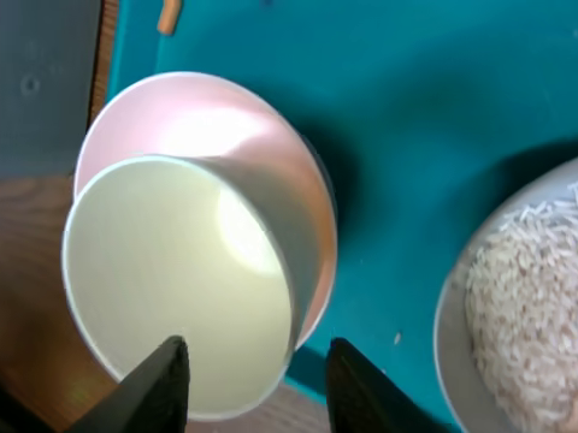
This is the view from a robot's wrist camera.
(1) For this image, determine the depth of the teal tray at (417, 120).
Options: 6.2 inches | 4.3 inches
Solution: 6.2 inches
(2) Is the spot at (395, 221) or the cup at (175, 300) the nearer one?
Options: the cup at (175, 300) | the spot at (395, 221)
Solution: the cup at (175, 300)
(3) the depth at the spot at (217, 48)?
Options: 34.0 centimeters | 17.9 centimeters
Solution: 17.9 centimeters
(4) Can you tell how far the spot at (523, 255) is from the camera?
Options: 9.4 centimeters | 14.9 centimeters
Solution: 14.9 centimeters
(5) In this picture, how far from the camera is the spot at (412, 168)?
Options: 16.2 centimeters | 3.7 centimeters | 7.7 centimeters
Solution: 16.2 centimeters
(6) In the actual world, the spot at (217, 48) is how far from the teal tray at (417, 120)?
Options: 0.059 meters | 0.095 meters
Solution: 0.095 meters
